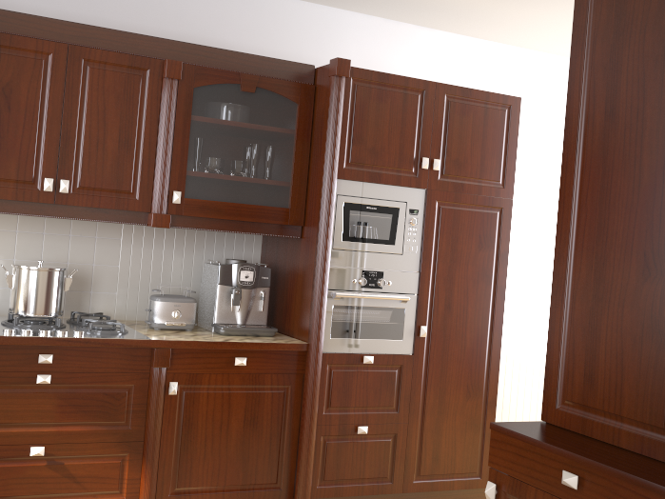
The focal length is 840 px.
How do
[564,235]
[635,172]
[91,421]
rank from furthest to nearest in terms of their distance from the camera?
[91,421] > [564,235] > [635,172]

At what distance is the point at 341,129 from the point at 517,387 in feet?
7.02

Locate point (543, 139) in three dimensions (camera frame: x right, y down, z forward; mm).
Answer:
(1224, -641, 4967)

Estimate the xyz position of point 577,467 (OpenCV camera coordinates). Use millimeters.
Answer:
(594, 527, 2107)

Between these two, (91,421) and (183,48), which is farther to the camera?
(183,48)

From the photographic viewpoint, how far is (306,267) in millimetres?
3700

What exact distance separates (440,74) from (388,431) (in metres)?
1.95

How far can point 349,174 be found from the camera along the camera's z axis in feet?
12.2

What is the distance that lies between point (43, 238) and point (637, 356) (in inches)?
99.8

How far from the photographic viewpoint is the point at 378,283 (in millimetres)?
3808

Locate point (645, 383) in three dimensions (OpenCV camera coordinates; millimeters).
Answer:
(772, 330, 2153)

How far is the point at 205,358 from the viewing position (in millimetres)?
3427

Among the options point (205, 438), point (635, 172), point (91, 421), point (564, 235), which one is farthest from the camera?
point (205, 438)

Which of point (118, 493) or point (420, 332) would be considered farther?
point (420, 332)

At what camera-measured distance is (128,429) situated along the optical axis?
10.8 feet

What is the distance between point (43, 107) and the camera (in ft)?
10.4

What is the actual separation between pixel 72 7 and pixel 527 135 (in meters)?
2.64

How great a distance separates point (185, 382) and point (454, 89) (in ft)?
5.95

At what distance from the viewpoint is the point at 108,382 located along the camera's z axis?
3.24m

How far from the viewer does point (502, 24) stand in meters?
4.38

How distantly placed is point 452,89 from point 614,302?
1909mm

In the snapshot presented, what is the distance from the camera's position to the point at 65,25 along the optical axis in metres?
3.21

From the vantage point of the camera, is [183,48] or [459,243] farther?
[459,243]
